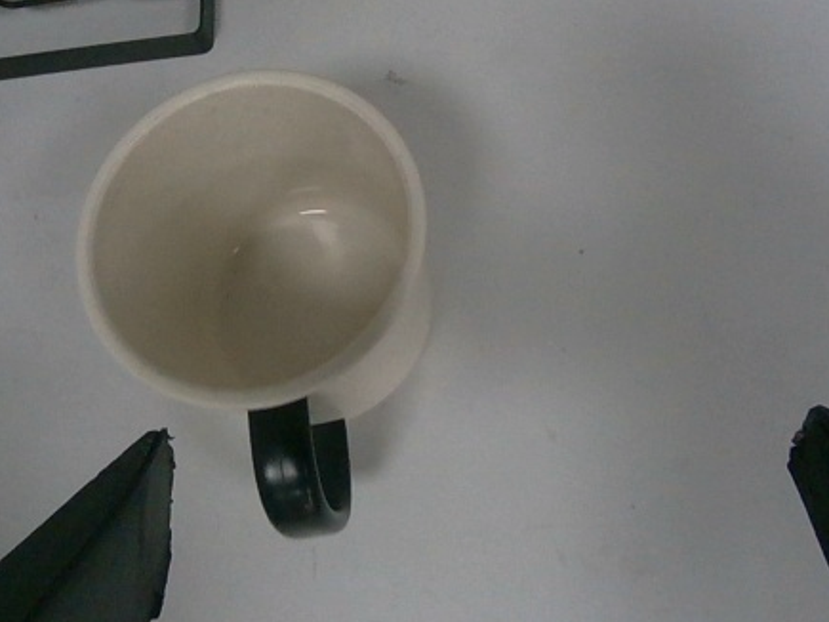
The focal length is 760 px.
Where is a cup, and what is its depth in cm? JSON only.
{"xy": [256, 222], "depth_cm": 29.2}
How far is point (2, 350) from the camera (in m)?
0.291
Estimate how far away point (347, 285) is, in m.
0.285
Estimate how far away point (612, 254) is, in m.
0.278
